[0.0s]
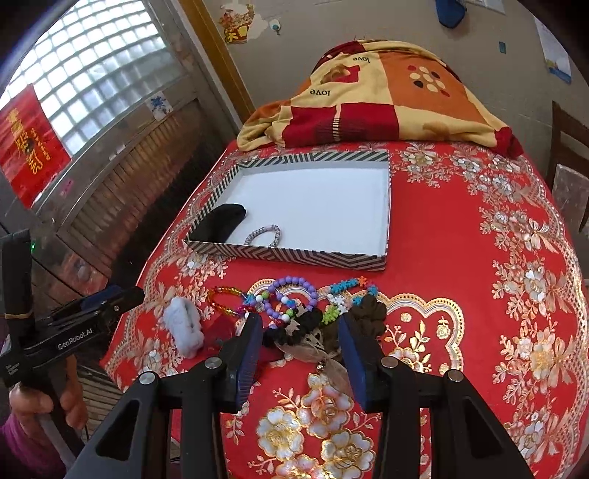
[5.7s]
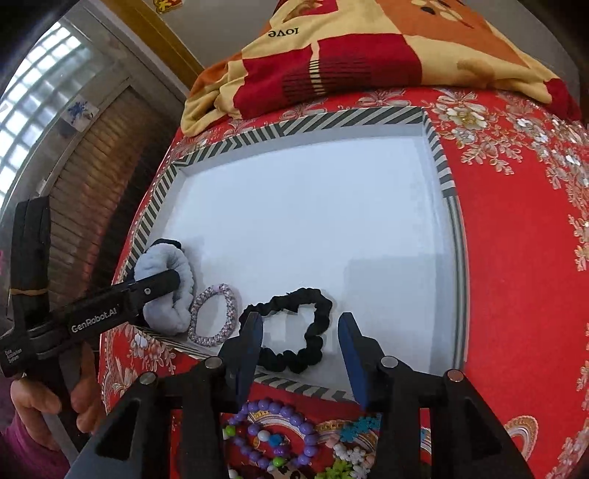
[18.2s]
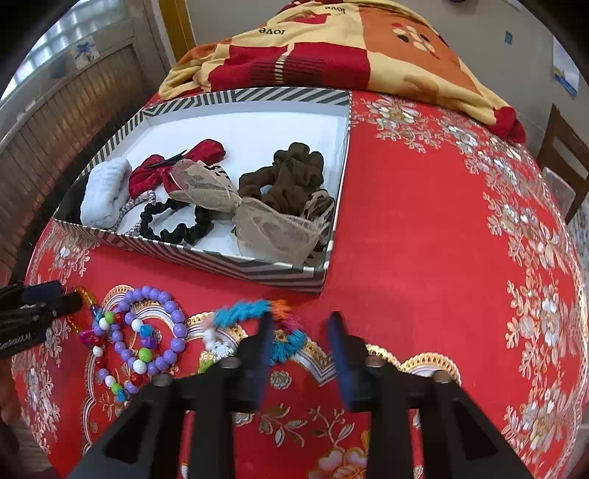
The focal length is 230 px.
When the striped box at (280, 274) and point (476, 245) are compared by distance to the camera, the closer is the striped box at (280, 274).
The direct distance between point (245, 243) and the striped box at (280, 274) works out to 0.033 m.
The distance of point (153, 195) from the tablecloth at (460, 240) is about 0.268 m.
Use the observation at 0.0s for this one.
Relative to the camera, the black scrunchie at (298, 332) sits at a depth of 0.222 m.
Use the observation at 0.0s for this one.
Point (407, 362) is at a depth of 0.202 m.
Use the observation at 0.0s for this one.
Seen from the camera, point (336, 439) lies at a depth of 0.177 m.
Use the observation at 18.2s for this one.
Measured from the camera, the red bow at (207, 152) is 0.189 m away.
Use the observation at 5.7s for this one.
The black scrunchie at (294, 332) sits 0.157 m from the camera.
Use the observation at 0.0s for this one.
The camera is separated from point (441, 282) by 0.235 m.
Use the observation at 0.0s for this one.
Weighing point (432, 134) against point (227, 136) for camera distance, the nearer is point (432, 134).
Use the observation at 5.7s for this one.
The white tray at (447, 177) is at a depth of 0.120 m.
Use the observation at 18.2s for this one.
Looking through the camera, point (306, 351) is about 0.122 m away.
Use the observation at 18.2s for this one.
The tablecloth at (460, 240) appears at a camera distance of 0.149 m.
